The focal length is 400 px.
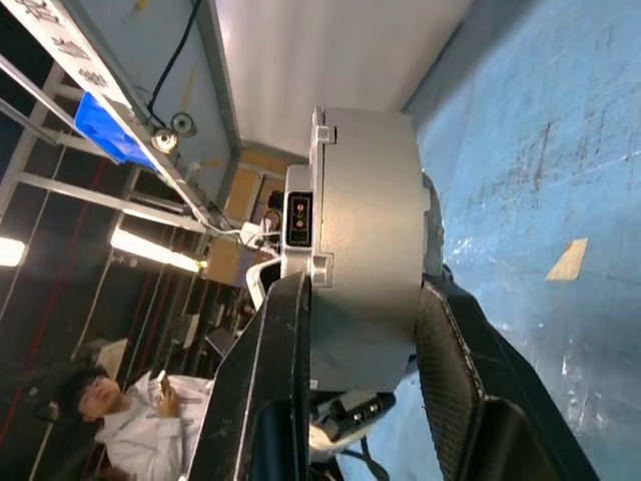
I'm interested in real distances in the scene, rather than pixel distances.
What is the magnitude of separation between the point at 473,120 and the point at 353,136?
0.415m

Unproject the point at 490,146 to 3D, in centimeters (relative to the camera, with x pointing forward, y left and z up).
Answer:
(39.0, -17.2, 9.4)

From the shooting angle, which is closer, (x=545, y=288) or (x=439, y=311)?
(x=439, y=311)

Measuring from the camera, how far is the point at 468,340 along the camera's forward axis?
2.71 inches

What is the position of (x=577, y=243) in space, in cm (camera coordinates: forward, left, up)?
(22.8, -15.2, -0.1)

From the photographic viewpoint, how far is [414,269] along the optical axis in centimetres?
9.1

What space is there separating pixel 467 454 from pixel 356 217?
52mm

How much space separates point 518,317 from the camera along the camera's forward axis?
26.1cm

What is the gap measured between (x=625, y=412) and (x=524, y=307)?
9.4cm

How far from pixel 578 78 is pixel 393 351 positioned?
0.935 feet

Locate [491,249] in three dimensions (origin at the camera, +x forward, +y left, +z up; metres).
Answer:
(0.325, -0.144, -0.007)

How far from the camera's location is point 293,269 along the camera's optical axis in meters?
0.101

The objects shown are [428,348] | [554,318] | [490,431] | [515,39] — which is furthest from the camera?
[515,39]

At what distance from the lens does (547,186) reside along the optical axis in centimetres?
27.6

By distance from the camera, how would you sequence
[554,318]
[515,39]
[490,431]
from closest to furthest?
1. [490,431]
2. [554,318]
3. [515,39]

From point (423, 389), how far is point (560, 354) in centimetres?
17.0

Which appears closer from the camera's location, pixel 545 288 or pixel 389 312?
pixel 389 312

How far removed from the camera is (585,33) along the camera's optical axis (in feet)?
0.942

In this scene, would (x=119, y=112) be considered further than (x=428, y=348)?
Yes

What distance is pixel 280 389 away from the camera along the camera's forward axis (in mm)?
61

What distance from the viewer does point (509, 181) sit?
33.1cm

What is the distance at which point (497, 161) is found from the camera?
365 mm

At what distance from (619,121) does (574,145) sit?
0.112 ft
